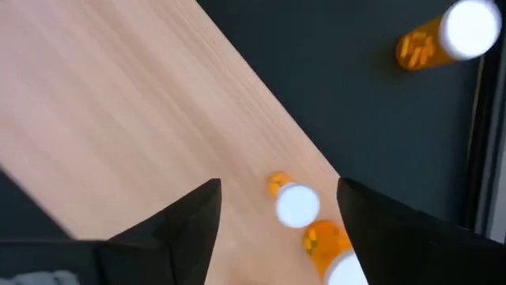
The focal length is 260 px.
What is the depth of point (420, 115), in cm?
27.1
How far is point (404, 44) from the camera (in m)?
0.255
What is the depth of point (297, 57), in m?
0.256
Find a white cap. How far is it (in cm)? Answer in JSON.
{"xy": [297, 203], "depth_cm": 15.3}
